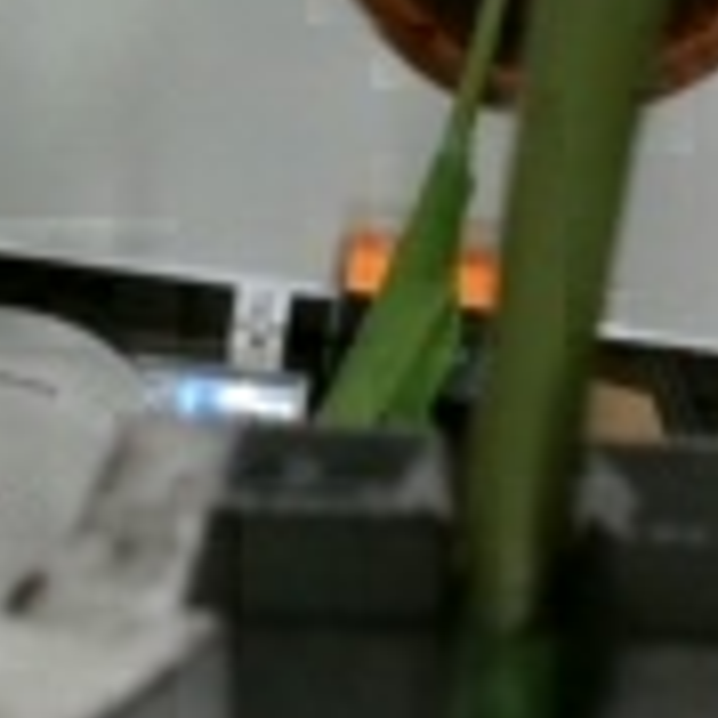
Q: For my depth test, please say which of the green flower stem at (576, 278) and pixel (641, 375) is the farther object.
A: Pixel (641, 375)
Q: distance from camera to the spot at (407, 318), in cm? Roughly is fine. Write numbers in words.
A: Twenty centimetres
Q: Which one is more distant from the lens: pixel (92, 36) or pixel (713, 415)?
A: Pixel (713, 415)
Q: Find the depth of pixel (246, 173). In cm, please. Roughly is fine. Write numbers in words.
A: Thirty-eight centimetres
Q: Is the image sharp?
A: No, the whole image is quite blurry and low in resolution.
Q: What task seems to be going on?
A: It seems to involve handling a green plant stem, though the exact task isn't clear.
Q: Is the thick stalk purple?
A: No, it's green.
